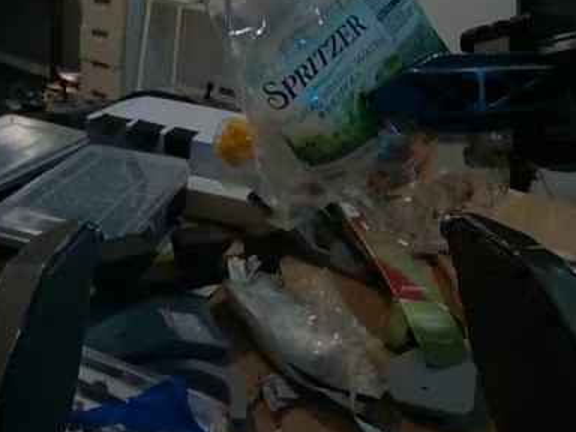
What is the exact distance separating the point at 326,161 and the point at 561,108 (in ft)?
0.301

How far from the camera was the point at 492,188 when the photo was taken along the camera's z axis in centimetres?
26.6

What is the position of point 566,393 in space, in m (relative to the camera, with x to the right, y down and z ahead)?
(0.033, 0.021, 0.077)

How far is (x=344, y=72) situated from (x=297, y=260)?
0.239m

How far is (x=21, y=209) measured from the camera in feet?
1.224

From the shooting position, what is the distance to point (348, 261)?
443mm

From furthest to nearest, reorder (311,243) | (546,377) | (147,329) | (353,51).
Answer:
(311,243) > (147,329) > (353,51) > (546,377)

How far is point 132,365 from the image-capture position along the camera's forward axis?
0.926 ft

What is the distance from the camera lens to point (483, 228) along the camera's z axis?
3.93 inches

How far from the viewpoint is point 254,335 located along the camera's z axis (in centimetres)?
35.3

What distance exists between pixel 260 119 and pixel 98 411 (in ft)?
0.438

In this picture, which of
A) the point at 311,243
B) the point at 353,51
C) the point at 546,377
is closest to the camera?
the point at 546,377

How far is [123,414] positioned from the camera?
245mm

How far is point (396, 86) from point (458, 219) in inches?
4.60

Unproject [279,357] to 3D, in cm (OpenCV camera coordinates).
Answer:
(-0.5, 7.5, 33.6)

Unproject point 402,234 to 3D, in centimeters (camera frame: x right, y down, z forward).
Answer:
(4.7, 0.7, 26.4)

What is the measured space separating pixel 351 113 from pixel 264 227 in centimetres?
25.2

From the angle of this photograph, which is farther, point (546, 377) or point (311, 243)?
point (311, 243)

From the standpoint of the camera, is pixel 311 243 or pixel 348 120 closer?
pixel 348 120

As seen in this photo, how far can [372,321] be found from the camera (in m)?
0.391

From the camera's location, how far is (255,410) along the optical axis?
30.7 cm

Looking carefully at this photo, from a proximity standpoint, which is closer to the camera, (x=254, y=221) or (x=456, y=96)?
(x=456, y=96)

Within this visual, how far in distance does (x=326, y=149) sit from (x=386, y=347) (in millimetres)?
180
